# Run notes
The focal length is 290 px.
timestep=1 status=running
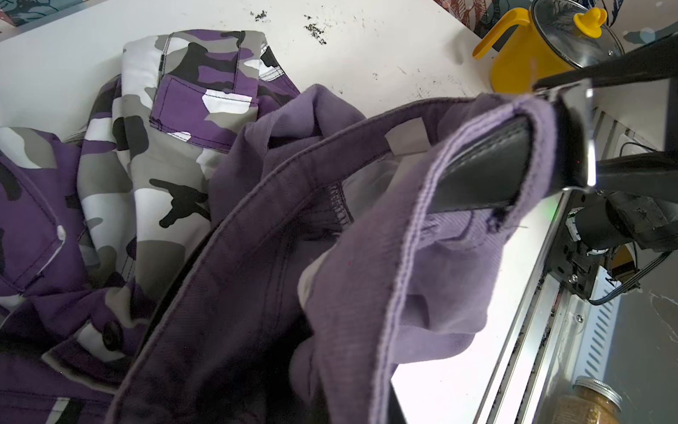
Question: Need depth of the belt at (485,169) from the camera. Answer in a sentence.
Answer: It's about 9.2 centimetres away.

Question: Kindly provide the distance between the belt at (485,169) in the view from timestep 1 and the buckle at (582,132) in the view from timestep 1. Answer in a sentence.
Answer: It comes to 4.3 centimetres.

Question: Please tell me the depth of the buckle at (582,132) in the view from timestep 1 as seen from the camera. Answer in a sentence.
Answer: That's 9.9 centimetres.

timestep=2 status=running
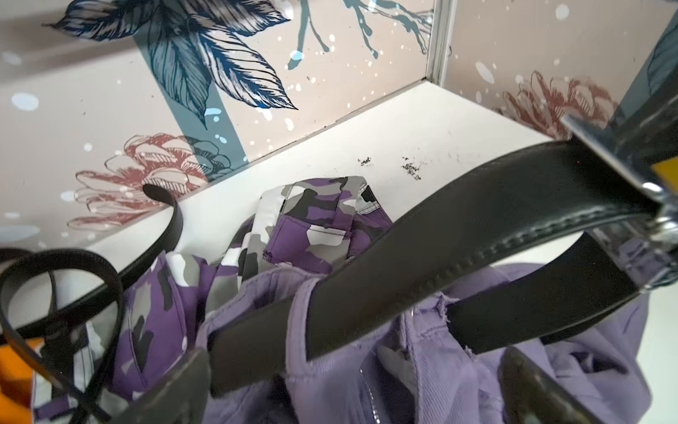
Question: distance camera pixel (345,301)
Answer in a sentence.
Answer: The depth is 13.5 centimetres.

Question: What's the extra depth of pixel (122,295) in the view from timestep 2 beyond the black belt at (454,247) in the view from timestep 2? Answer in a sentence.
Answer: My estimate is 25.5 centimetres.

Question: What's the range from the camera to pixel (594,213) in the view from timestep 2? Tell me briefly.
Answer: Roughly 7.8 centimetres.

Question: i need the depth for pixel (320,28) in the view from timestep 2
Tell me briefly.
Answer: Roughly 56.8 centimetres from the viewpoint.

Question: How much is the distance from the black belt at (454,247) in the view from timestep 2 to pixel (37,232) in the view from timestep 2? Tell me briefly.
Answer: Around 64.7 centimetres.

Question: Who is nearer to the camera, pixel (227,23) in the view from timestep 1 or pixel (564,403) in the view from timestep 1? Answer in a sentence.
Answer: Pixel (564,403) in the view from timestep 1 is in front.

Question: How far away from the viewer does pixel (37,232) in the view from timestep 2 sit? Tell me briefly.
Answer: 48.3 centimetres or so.

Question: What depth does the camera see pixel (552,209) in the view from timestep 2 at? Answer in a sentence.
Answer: It's about 8.3 centimetres away.

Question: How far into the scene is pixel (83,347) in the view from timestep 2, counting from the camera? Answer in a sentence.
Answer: Pixel (83,347) in the view from timestep 2 sits about 32.8 centimetres away.

